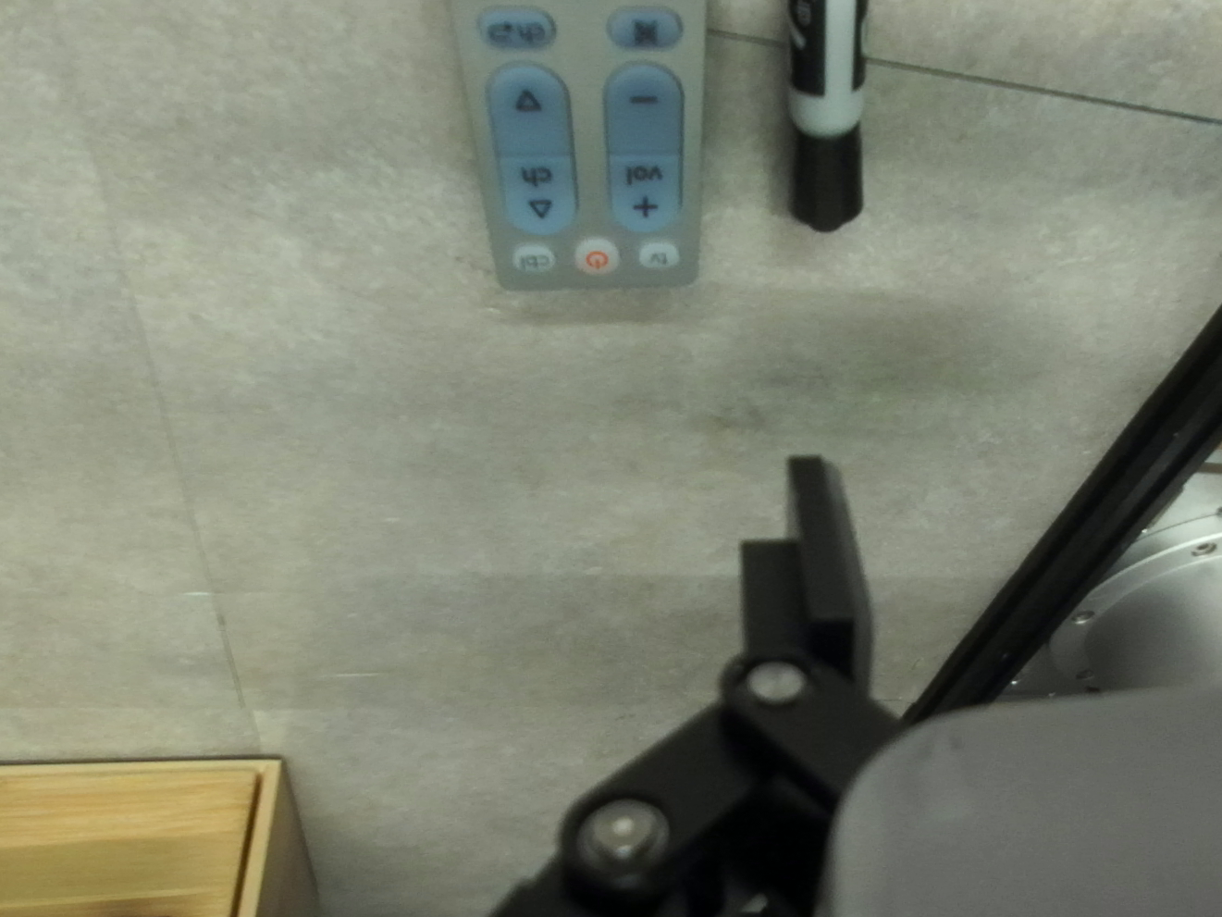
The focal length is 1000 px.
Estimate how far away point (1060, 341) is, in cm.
29.8
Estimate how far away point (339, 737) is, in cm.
43.1
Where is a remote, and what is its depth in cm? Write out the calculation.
Pixel: (583, 134)
Endpoints: (473, 128), (703, 128)
Apparent span = 703 - 473 = 230 px
Real span ≈ 4.6 cm
Depth = focal length * real span / apparent span = 1000 * 4.6 / 230 = 20.0 cm
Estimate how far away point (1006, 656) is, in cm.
42.7
